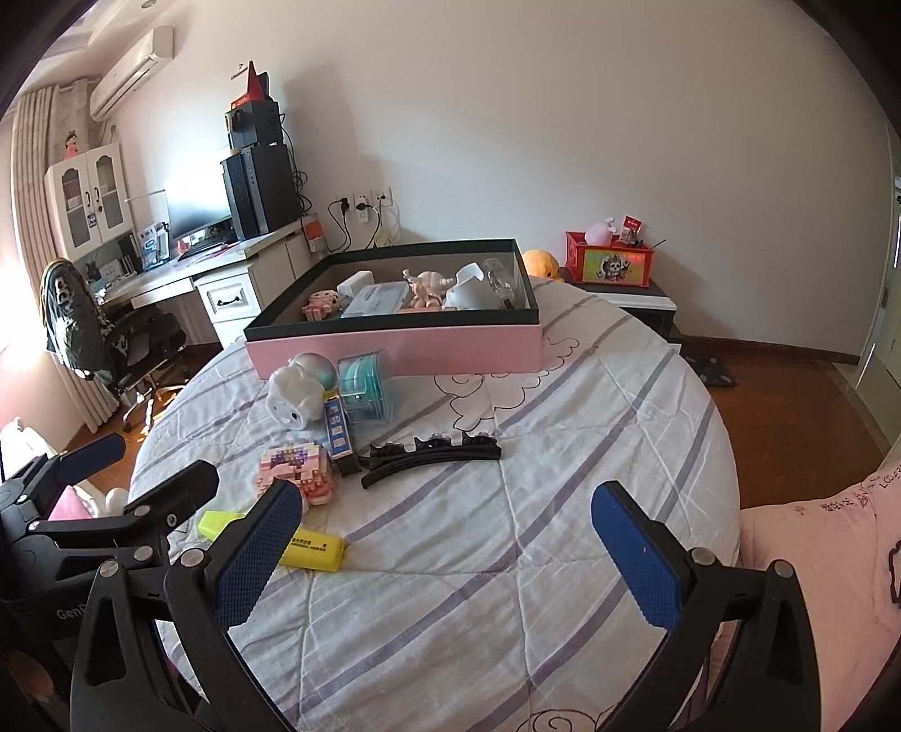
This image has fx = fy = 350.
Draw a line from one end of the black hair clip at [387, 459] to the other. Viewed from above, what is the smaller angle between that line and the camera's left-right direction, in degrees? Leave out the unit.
12
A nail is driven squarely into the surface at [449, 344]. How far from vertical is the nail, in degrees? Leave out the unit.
89
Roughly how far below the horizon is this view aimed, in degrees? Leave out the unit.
34
